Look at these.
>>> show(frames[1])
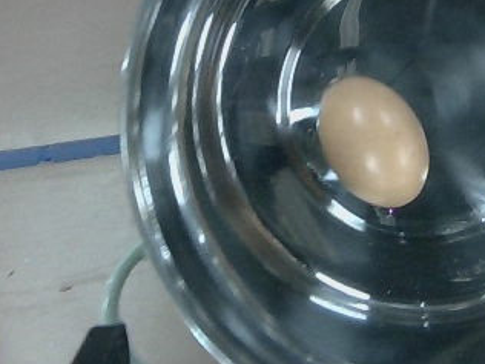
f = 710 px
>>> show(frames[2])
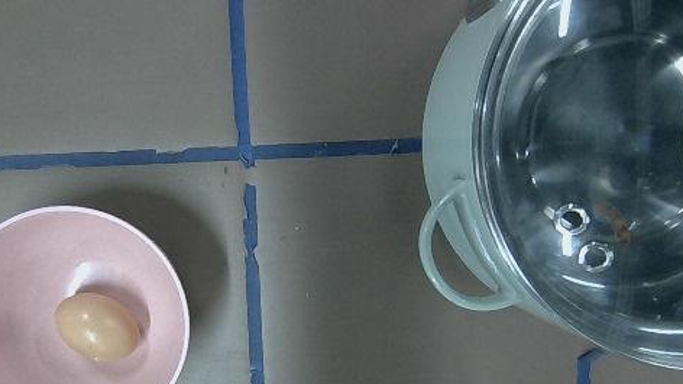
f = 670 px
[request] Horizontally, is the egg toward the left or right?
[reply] left
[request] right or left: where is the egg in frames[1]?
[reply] right
